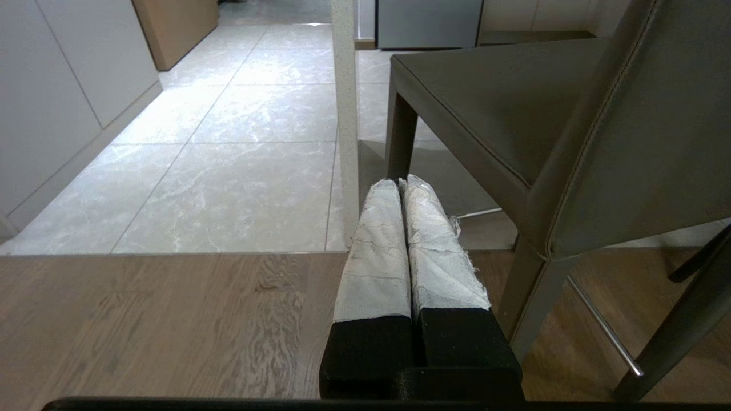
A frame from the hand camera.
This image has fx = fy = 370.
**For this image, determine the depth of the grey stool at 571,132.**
around 260 mm

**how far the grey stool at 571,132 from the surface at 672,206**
around 133 mm

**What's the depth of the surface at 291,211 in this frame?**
around 1157 mm

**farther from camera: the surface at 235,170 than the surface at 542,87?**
yes

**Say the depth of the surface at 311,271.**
around 976 mm

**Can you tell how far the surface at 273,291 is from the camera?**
around 927 mm

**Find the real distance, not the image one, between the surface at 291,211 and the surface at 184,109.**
around 936 mm

